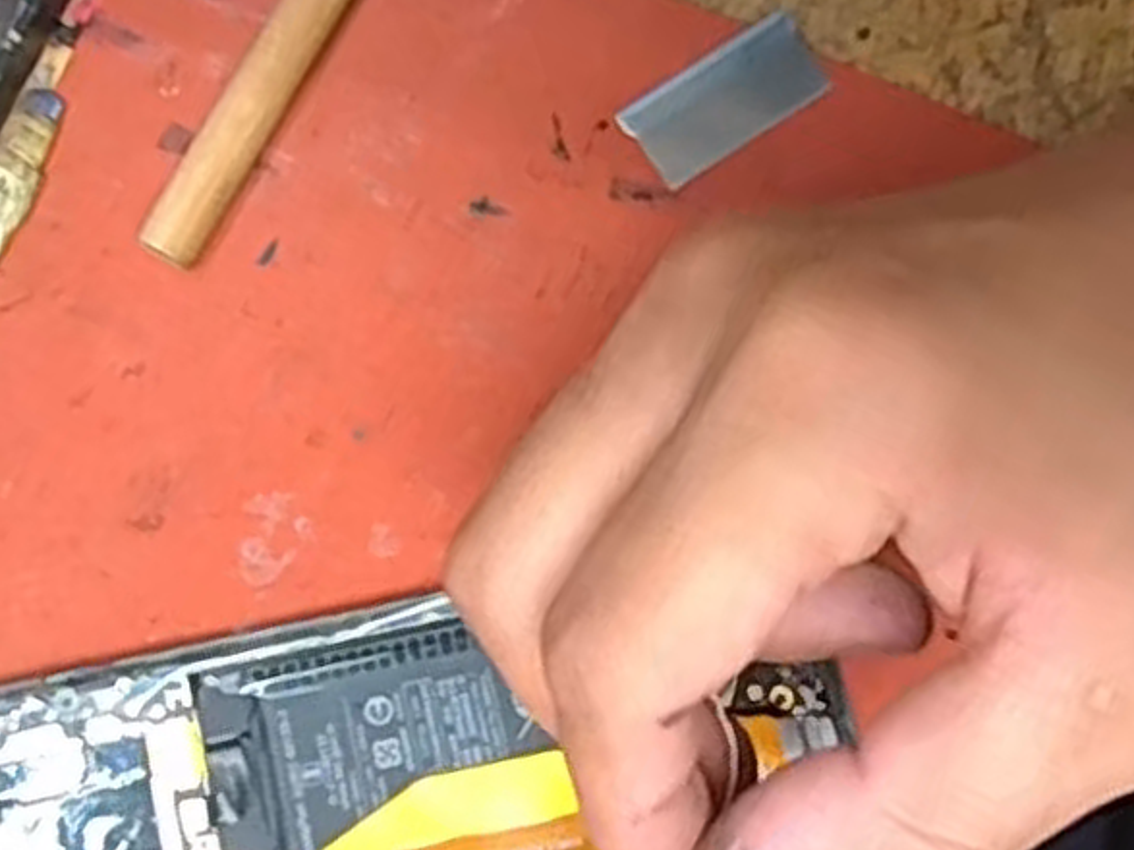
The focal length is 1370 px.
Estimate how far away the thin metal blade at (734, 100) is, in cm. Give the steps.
Opposite edges: (642, 153), (810, 46)
True size ≈ 3.8 cm
Size in the image = √((810 - 642)² + (153 - 46)²) = 199 px
Depth = focal length · true size / size in the image = 1370 · 3.8 / 199 = 26.2 cm
